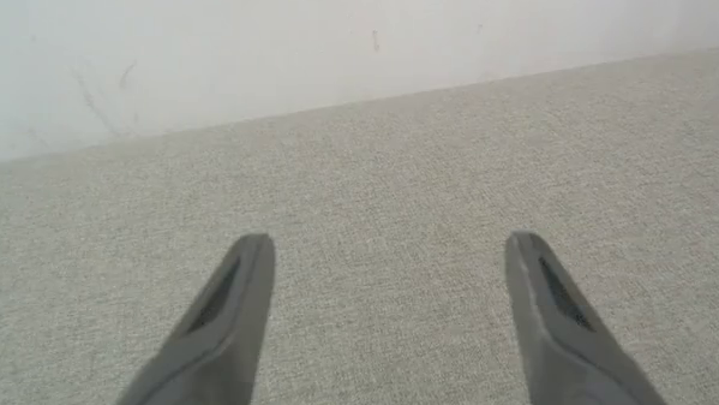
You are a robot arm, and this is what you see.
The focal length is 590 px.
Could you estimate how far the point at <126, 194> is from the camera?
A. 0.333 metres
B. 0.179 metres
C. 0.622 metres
A. 0.333 metres
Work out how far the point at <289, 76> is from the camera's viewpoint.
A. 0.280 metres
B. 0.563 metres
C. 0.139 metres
B. 0.563 metres
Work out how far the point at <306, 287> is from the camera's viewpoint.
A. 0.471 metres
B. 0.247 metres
B. 0.247 metres
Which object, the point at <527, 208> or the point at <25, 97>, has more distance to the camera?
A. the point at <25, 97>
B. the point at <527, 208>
A. the point at <25, 97>
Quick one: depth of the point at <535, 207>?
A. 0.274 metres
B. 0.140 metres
A. 0.274 metres
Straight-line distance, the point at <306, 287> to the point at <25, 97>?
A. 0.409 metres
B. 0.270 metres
A. 0.409 metres
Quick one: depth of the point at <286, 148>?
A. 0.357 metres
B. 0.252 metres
A. 0.357 metres
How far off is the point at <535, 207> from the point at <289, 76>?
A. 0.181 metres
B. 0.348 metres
B. 0.348 metres
